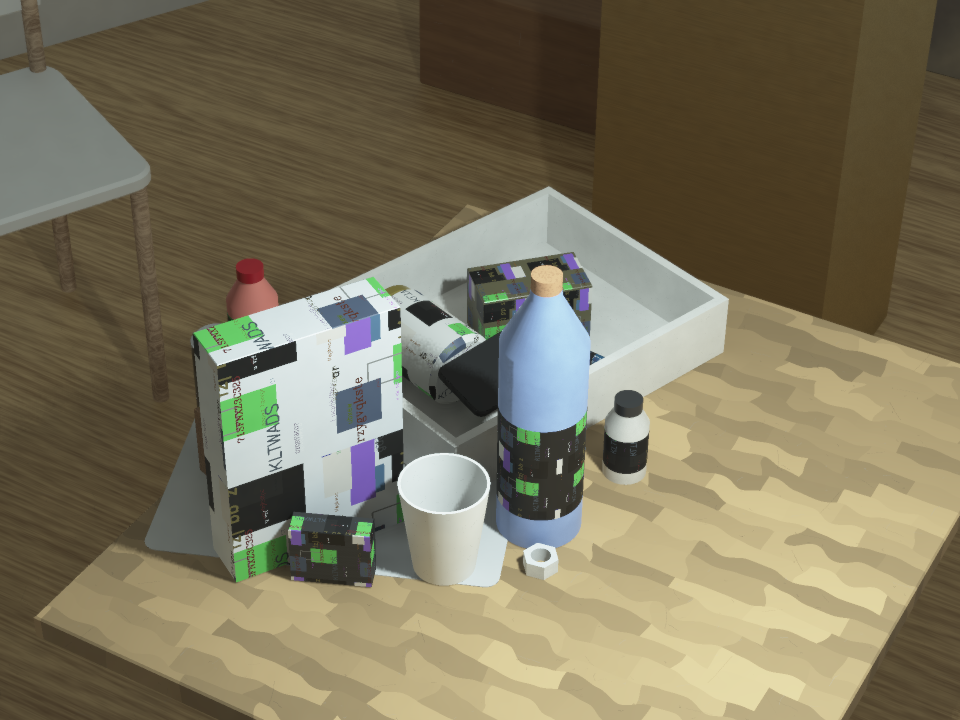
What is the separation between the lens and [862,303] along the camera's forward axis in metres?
3.549

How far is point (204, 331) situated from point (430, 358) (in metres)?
0.362

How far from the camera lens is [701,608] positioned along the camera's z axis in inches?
79.93

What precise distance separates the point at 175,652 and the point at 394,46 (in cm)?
271.7

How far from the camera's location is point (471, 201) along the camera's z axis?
403.4 cm

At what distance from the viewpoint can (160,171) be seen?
4.110 meters

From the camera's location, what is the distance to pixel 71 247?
3.899 metres

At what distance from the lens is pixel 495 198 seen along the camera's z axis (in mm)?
4043

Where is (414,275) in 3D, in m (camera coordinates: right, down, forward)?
(-0.076, -0.098, 2.385)

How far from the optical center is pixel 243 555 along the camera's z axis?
2.036 meters

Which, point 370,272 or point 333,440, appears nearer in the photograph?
point 333,440

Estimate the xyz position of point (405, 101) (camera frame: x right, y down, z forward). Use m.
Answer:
(-0.156, -0.542, 4.331)

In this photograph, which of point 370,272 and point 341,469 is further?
point 370,272

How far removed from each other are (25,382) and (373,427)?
169.1cm

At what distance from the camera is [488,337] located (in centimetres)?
232.3

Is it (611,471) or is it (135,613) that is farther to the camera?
(611,471)

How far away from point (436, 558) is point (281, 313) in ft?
0.947
